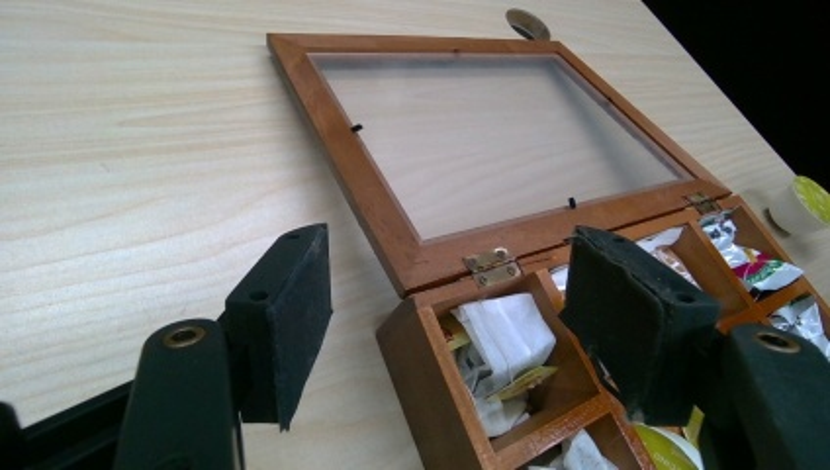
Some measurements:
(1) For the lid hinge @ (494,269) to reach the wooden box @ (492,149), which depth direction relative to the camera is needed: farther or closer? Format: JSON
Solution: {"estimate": "farther"}
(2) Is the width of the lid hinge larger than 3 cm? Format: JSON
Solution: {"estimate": false}
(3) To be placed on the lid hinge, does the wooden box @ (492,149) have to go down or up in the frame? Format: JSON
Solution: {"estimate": "down"}
